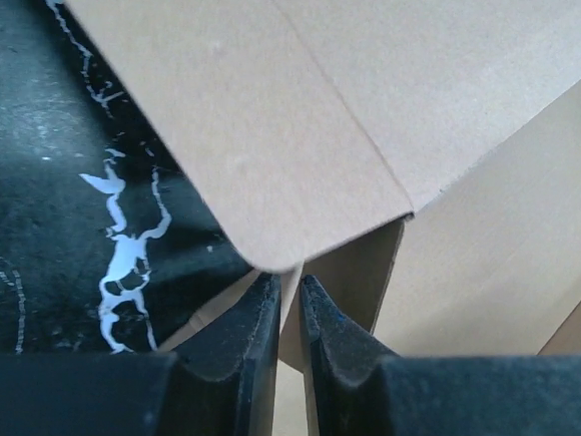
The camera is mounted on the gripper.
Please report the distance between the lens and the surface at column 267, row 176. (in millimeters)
110 millimeters
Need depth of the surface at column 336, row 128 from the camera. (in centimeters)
11.7 centimeters
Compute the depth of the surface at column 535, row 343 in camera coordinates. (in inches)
11.6 inches
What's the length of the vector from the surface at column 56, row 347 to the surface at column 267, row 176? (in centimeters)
9.6 centimeters
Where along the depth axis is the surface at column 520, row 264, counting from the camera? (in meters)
0.267 meters
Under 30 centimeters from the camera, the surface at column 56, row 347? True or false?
true
